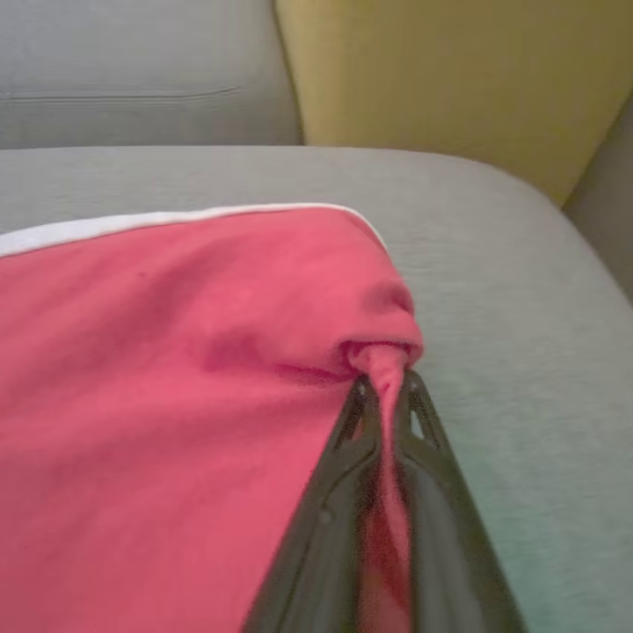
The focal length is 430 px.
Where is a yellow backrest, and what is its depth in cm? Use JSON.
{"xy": [452, 78], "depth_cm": 34.5}
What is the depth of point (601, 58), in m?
0.356
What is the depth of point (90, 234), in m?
0.199
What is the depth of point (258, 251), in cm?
18.1
